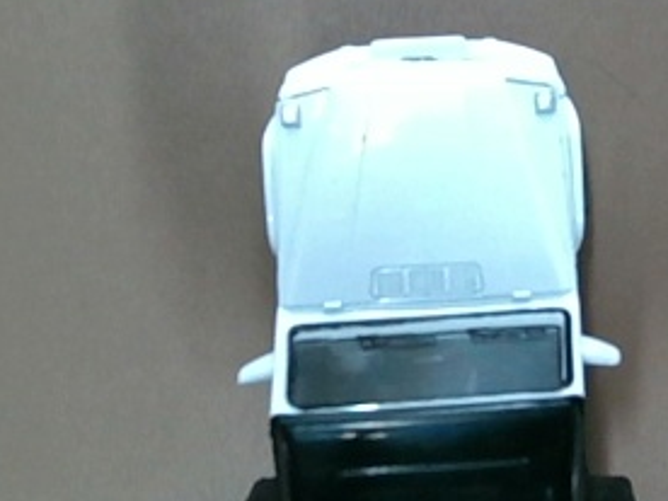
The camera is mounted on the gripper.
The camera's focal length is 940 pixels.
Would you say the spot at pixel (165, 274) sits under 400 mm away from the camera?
yep
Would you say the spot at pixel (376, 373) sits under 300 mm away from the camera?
yep
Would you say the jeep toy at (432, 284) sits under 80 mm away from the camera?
nope
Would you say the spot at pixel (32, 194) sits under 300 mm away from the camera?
yep
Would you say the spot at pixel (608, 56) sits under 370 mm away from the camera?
yep
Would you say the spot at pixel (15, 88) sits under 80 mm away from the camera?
nope
